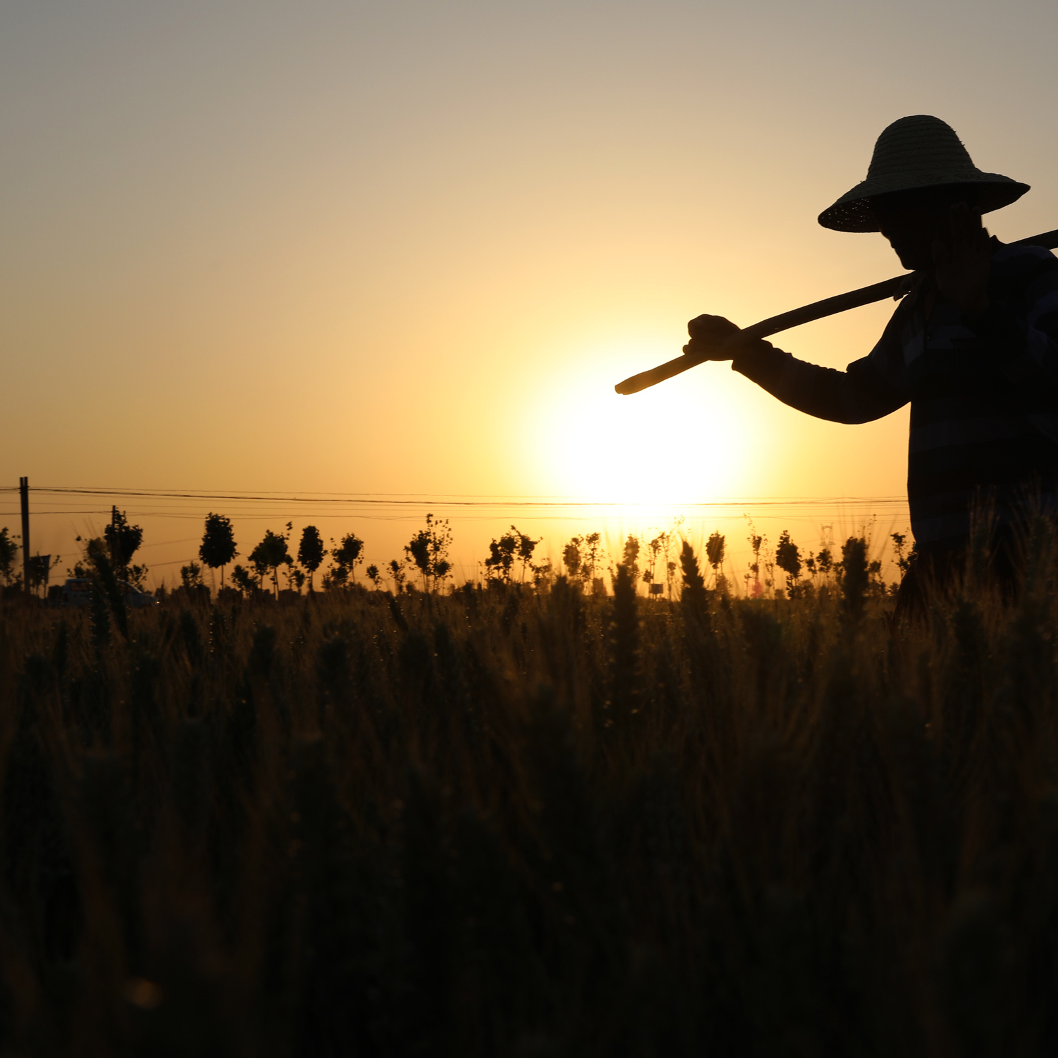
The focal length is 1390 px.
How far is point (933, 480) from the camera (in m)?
2.707
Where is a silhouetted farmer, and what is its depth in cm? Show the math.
Position in the image: (957, 360)
Edges: (886, 130), (1008, 568)
Span in the image = sqrt((1008 - 886)**2 + (568 - 130)**2) = 455 px
Real span ~ 86.1 cm
Depth = focal length * real span / span in the image = 1390 * 86.1 / 455 = 263.0 cm
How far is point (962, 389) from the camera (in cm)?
265.0
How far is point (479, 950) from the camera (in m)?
0.982
